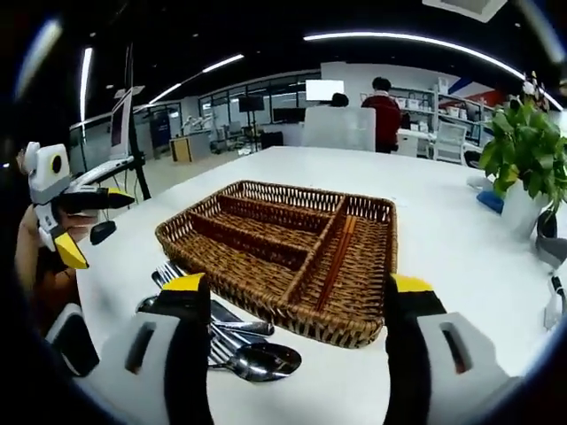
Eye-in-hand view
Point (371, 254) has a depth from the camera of 255 millimeters.
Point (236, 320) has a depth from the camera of 171 millimeters.
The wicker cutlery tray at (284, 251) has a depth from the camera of 236 millimeters.
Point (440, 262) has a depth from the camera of 216 millimeters.
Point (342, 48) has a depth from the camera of 3027 millimeters.
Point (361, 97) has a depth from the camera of 3609 millimeters.
